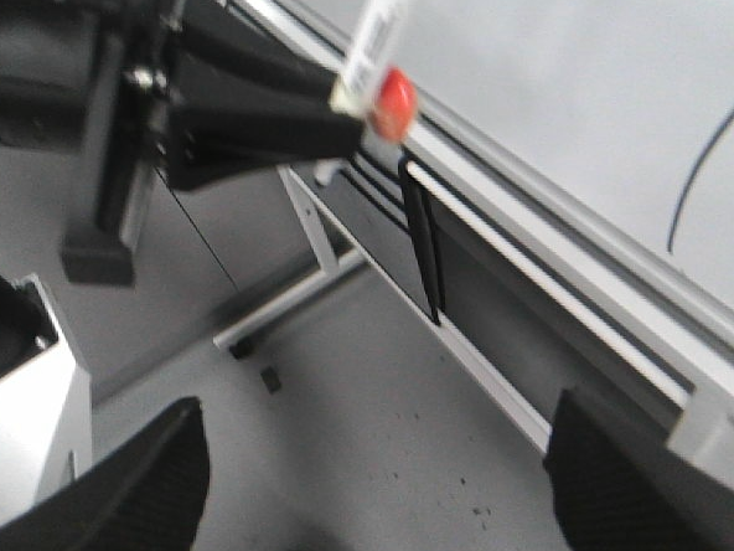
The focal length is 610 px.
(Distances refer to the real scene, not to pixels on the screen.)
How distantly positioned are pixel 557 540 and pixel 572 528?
39.34 inches

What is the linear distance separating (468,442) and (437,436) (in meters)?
0.06

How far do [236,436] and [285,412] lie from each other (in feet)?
0.36

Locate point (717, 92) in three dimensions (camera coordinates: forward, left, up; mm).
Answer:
(219, -127, 66)

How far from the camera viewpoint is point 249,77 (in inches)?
8.94

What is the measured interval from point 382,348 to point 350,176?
2.091 ft

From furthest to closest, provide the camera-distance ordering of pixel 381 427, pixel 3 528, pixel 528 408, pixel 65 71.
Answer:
pixel 381 427
pixel 528 408
pixel 65 71
pixel 3 528

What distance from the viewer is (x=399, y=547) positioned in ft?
3.41

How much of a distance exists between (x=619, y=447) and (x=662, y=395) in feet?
1.11

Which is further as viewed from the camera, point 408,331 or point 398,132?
point 408,331

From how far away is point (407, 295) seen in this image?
80.5cm

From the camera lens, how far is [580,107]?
287 millimetres

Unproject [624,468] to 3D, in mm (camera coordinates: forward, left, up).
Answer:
(85, -36, -27)

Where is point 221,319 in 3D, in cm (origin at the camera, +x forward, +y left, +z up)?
(133.1, 31.6, -9.6)

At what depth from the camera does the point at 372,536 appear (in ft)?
3.48

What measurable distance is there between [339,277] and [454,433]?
451 mm

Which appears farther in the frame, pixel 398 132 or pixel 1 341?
pixel 1 341

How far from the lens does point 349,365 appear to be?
1.27 metres

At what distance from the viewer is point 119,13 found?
0.20 meters

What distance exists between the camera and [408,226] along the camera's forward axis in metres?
0.62

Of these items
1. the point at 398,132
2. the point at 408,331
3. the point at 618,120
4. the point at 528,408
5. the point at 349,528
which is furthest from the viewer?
the point at 408,331

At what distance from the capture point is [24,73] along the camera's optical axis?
0.19m

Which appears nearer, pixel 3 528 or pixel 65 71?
pixel 3 528
